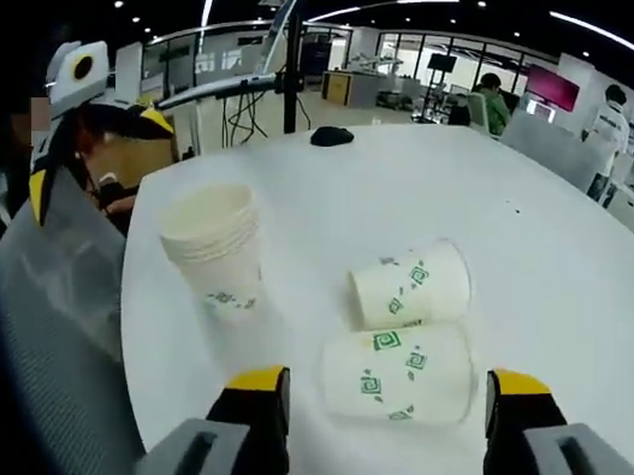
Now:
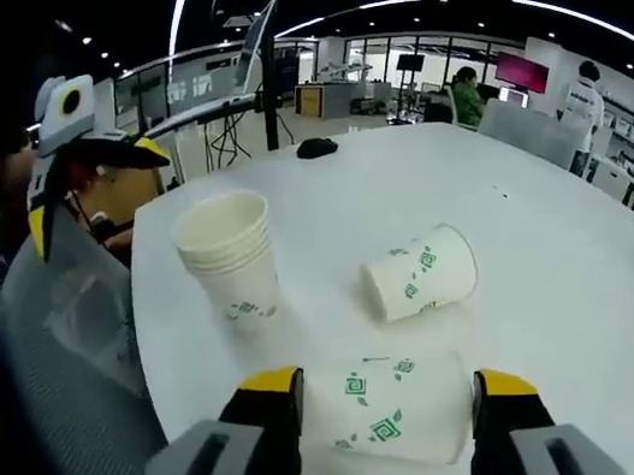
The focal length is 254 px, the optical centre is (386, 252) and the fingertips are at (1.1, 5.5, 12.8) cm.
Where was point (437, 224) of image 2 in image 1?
[439, 237]
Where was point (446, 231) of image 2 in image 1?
[446, 247]
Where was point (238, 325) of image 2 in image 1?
[217, 313]
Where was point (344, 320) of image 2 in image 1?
[325, 324]
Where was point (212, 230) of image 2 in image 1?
[197, 218]
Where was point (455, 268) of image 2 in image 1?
[447, 288]
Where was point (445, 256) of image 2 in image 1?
[438, 274]
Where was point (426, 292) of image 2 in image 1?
[412, 309]
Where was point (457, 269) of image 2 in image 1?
[449, 290]
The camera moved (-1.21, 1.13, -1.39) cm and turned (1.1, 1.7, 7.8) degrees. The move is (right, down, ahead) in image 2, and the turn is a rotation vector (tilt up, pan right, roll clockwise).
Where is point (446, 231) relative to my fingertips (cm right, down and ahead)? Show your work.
Same point in image 1: (446, 247)
Lens distortion: small
Corrected for the turn = (446, 247) rotated by (-1.1, -1.7, -7.8) degrees = (437, 244)
Shift in y = 244 - 231 = 13 px
Pixels from centre = 244 - 252 = -8 px
Depth = (focal length · move down - pixels from centre · move ahead) / shift = (254 · 1.13 - (-8) · (-1.39)) / 13 = (287.02 - 11.12) / 13 = 275.9 / 13 = 21.2 cm
Right of the camera = (x - centre x) · depth / focal length = (446 - 386) · 21.2 / 254 = 5.0 cm
Down from the camera = (y - centre y) · depth / focal length = (231 - 252) · 21.2 / 254 = -1.8 cm
From the fingertips = (right, down, depth) - fingertips = (5.0, -1.8, 21.2) - (1.1, 5.5, 12.8) = (3.9, -7.3, 8.4) cm
If I closed now, would that point be between the fingertips? no
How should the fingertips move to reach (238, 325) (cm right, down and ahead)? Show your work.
Same point in image 1: (217, 313)
Lens distortion: too large to triangulate
Estimated depth ≈ 18.6 cm
Right of the camera ≈ -12.8 cm
Down from the camera ≈ 6.3 cm
From the fingertips = (right, down, depth) - fingertips = (-12.8, 6.3, 18.6) - (1.1, 5.5, 12.8) = (-13.9, 0.8, 5.8) cm
If I closed now, would that point be between the fingertips? no
